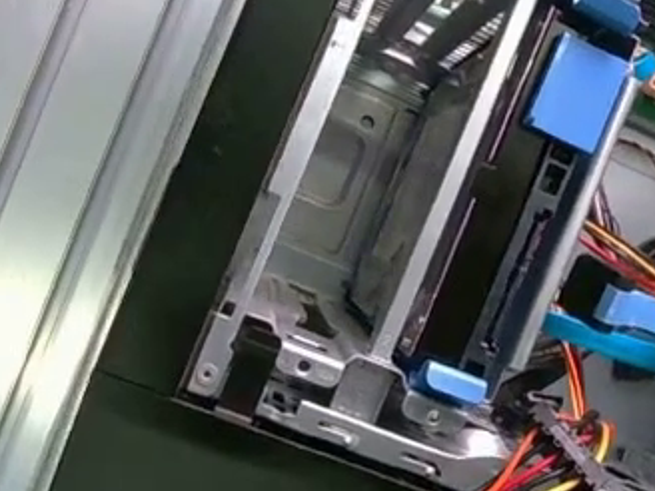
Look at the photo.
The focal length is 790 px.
- What distance is the black power connector at (574, 442) from the camera at?
- The z-distance from the camera to the black power connector at (574, 442) is 0.19m.
- From the camera's point of view, is the spot at pixel (408, 396) more than 0.4m away? Reply YES or NO.
- NO
- Say the depth of the spot at pixel (16, 232).
- The estimated depth of the spot at pixel (16, 232) from the camera is 0.35m.
